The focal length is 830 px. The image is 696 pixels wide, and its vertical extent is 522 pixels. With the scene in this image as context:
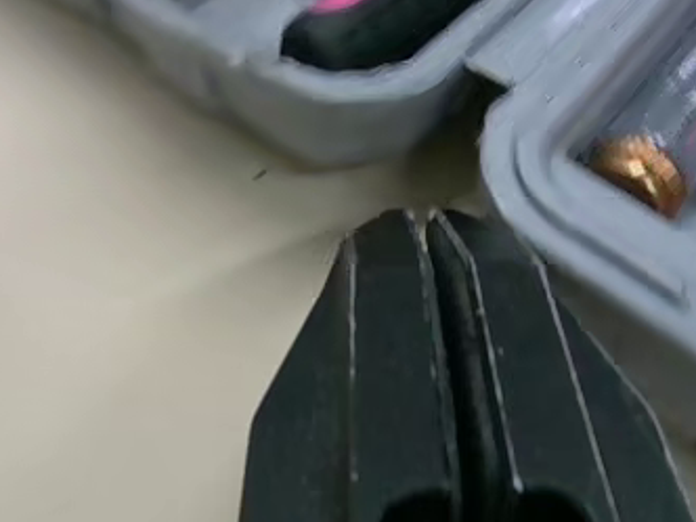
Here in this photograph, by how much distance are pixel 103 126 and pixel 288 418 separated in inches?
3.01

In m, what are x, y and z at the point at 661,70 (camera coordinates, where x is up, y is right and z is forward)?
(0.027, 0.045, 0.116)

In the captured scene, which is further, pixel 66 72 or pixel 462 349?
pixel 66 72

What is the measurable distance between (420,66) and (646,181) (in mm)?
33

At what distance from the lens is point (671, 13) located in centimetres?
11.3

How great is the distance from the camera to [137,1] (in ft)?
0.36

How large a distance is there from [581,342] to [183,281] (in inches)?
2.42

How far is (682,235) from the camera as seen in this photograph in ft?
0.32

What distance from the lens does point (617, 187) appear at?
104 mm

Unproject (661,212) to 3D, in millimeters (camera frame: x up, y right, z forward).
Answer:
(6, 40, 104)

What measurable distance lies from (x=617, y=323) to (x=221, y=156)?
62mm

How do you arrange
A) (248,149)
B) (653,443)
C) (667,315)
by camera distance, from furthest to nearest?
(248,149), (667,315), (653,443)

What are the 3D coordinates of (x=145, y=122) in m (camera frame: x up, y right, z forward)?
(0.021, -0.030, 0.125)

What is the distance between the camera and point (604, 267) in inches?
3.54

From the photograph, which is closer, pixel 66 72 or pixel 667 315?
pixel 667 315

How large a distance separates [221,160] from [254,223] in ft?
0.04

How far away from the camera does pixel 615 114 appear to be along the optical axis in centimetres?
11.0

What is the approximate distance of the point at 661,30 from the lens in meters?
0.11

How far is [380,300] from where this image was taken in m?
0.07

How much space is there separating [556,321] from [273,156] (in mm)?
65

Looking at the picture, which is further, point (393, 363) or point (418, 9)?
point (418, 9)

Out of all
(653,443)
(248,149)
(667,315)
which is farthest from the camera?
(248,149)

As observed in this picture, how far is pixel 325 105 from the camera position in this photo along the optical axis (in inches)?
4.01
